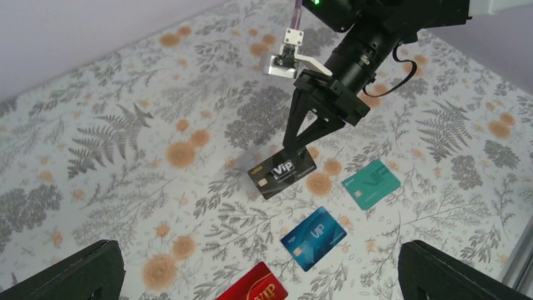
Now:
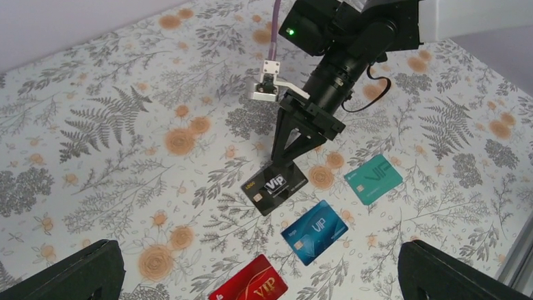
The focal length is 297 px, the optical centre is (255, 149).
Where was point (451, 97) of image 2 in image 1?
[448, 100]
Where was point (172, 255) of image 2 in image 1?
[175, 264]
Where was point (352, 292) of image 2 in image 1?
[351, 296]
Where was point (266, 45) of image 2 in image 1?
[263, 57]
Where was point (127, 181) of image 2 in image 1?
[131, 194]
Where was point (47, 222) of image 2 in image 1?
[57, 236]
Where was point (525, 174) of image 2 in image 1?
[526, 173]
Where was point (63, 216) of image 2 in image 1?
[71, 230]
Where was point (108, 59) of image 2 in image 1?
[112, 79]
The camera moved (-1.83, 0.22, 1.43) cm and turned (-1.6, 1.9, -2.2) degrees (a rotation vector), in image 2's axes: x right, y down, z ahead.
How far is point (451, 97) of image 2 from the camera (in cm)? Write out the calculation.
Match in image 1: (448, 100)
Lens distortion: small
With the camera's turn undone = (448, 100) rotated by (1.6, -1.9, 2.2) degrees = (437, 100)
Parallax in x = 437 − 451 = -14 px
Pixels from centre = 437 − 255 = 182 px
Depth = (focal length × move right − pixels from centre × move ahead) ÷ parallax = (297 × (-1.83) − 182 × 1.43) ÷ (-14) = (-543.51 − 260.26) ÷ (-14) = -803.77 ÷ (-14) = 57.4 cm
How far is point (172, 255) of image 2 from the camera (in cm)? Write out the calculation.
Match in image 1: (175, 264)
Lens distortion: small
With the camera's turn undone = (175, 264) rotated by (1.6, -1.9, 2.2) degrees = (161, 252)
Parallax in x = 161 − 172 = -11 px
Pixels from centre = 161 − 255 = -94 px
Depth = (focal length × move right − pixels from centre × move ahead) ÷ parallax = (297 × (-1.83) − (-94) × 1.43) ÷ (-11) = (-543.51 − (-134.42)) ÷ (-11) = -409.09 ÷ (-11) = 37.2 cm
